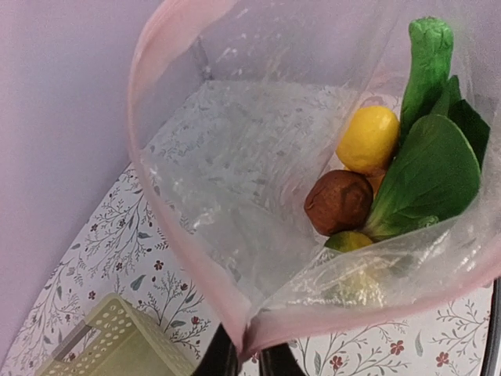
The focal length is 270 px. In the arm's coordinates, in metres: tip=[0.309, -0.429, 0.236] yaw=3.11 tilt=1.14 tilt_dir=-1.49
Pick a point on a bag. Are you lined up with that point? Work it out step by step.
Bag: pixel (240, 171)
Where the gripper would land, going straight down: (295, 351)
Offset right in the image ≈ -0.069 m
Offset up in the image ≈ 0.289 m
Image right, in the arm's axes = (cos(yaw), sin(yaw)) = (cos(3.11), sin(3.11)) = (-1.000, 0.032)
Image up, in the arm's axes = (-sin(yaw), cos(yaw)) = (-0.032, -1.000)
Move = offset right × image right + offset up × image up = -0.069 × (-1.000, 0.032) + 0.289 × (-0.032, -1.000) = (0.060, -0.291) m
Target = tip + move = (0.309, -0.429) + (0.060, -0.291) = (0.369, -0.720) m
Length of the move = √(0.060² + (-0.291)²) = 0.297 m
Lined up (within 0.02 m)? 0.297 ≥ 0.02, so no
